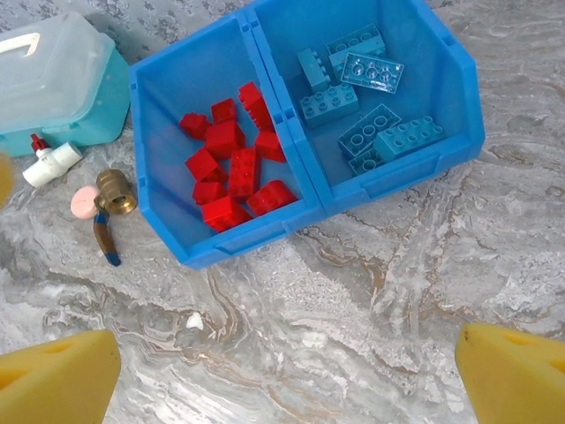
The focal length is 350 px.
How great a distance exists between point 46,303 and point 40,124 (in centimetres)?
25.0

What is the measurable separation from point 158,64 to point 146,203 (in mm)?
187

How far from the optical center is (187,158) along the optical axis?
0.436m

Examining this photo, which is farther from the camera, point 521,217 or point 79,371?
point 521,217

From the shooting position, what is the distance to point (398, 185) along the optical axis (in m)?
0.329

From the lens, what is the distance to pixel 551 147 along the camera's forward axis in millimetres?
328

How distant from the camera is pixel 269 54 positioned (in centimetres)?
33.6

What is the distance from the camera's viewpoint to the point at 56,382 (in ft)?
0.229

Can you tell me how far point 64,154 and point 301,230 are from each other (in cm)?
39.5

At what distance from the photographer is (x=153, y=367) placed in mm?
369

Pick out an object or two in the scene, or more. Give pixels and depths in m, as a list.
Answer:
- blue bin (221, 252): 0.346 m
- grey marbled counter (353, 300): 0.331 m

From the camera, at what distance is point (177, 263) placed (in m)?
0.411

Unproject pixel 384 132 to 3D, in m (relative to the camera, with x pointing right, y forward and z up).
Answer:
(0.099, 0.338, 0.078)

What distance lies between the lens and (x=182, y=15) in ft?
1.691

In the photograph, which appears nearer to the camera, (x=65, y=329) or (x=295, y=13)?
(x=295, y=13)

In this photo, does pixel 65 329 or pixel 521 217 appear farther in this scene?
pixel 65 329

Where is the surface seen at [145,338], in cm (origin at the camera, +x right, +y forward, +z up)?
(-15.6, 38.5, -14.2)

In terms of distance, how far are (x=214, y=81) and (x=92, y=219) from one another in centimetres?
25.8
